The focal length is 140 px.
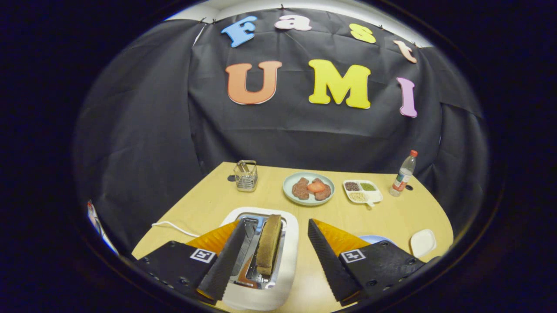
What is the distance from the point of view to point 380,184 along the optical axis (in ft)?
1.767

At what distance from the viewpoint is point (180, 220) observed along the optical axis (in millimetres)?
316

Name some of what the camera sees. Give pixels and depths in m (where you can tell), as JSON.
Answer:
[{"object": "counter", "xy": [209, 195], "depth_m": 0.461}, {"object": "white toaster", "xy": [290, 256], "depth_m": 0.130}, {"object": "bread slice", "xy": [268, 243]}, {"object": "plate", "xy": [308, 188], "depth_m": 0.508}]

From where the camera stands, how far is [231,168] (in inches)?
26.91

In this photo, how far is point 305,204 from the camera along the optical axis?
43.6 cm

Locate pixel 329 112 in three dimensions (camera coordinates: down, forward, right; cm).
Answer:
(-29.3, 67.7, 25.0)

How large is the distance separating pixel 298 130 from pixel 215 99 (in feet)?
1.732

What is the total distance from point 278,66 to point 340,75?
344 mm

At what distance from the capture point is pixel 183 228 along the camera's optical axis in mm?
289

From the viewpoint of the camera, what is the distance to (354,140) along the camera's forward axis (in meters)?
0.711

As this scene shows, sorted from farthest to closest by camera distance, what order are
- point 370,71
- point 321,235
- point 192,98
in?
point 192,98, point 370,71, point 321,235

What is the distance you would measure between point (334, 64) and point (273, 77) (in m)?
0.362

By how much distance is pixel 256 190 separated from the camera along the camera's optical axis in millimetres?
520

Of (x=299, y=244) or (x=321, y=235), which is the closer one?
(x=321, y=235)

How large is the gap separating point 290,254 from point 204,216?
350mm

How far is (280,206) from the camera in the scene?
44.1cm

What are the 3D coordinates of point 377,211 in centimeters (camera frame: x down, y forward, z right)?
(21.0, 37.9, 33.7)

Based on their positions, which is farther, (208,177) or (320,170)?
(320,170)
